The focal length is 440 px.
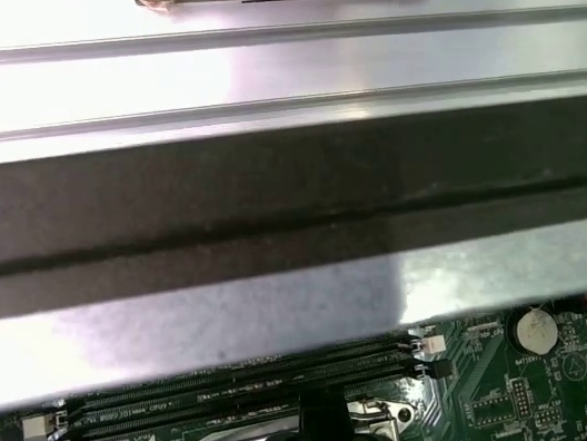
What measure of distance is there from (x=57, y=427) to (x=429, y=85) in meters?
0.23

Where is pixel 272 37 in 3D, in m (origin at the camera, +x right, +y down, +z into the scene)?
(-0.010, -0.093, 0.228)

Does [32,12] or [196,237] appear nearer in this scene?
[196,237]

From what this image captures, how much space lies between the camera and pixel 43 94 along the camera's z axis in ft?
0.68

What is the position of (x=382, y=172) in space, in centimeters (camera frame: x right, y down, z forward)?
(0.8, -0.4, 3.8)

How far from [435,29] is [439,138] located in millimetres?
232

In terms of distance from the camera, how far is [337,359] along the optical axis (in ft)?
0.59

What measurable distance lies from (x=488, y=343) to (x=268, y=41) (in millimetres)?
179

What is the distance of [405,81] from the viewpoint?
232mm

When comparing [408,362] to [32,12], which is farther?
[32,12]

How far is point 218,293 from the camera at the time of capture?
0.04 metres

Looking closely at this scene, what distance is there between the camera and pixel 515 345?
19.2cm

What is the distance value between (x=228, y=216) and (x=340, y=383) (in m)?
0.16

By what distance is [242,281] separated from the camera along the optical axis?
3.6 centimetres

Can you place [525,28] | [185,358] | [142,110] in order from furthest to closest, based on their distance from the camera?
[525,28] → [142,110] → [185,358]

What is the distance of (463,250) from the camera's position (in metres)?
0.04

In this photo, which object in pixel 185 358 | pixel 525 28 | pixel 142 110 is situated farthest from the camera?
pixel 525 28

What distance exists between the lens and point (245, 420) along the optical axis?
172 millimetres

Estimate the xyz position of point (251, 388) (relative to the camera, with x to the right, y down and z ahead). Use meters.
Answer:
(-0.017, 0.067, 0.174)

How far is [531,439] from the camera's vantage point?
187mm

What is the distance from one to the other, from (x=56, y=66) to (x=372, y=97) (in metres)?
0.15

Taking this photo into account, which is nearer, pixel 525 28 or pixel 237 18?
pixel 237 18

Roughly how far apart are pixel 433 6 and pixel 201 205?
0.826ft
